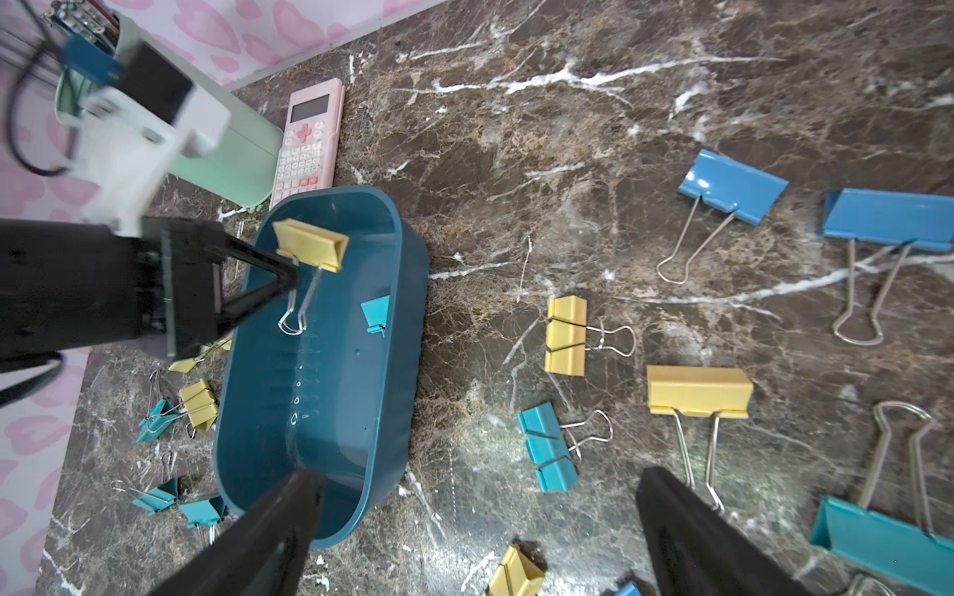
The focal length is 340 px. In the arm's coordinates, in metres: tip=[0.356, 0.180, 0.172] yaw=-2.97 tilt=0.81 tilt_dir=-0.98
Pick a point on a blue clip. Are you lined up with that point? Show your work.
Blue clip: pixel (558, 477)
Spot straight below the gripper: (560, 434)
Error right in the image ~ -0.002 m
Error up in the image ~ -0.023 m
Image right, in the arm's axes = (cos(yaw), sin(yaw)) = (cos(-2.97), sin(-2.97)) = (-0.985, -0.171)
Image up, in the arm's axes = (-sin(yaw), cos(yaw)) = (0.171, -0.985)
Move = error right * image right + error up * image up = -0.002 * (-0.985, -0.171) + (-0.023) * (0.171, -0.985) = (-0.002, 0.023) m
New position = tip + move = (0.356, 0.180) + (-0.002, 0.023) = (0.354, 0.203) m
Distance to move = sqrt((-0.002)**2 + 0.023**2) = 0.023 m
Lined up (within 0.02 m)? 0.023 >= 0.02, so no
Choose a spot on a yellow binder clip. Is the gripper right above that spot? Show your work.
Yellow binder clip: pixel (687, 390)
Spot straight below the gripper: (560, 434)
Error right in the image ~ 0.076 m
Error up in the image ~ 0.027 m
Image right, in the arm's axes = (cos(yaw), sin(yaw)) = (cos(-2.97), sin(-2.97)) = (-0.985, -0.171)
Image up, in the arm's axes = (-sin(yaw), cos(yaw)) = (0.171, -0.985)
Move = error right * image right + error up * image up = 0.076 * (-0.985, -0.171) + 0.027 * (0.171, -0.985) = (-0.070, -0.040) m
New position = tip + move = (0.356, 0.180) + (-0.070, -0.040) = (0.286, 0.140) m
Distance to move = sqrt((-0.070)**2 + (-0.040)**2) = 0.081 m
Lined up (within 0.02 m)? 0.081 >= 0.02, so no
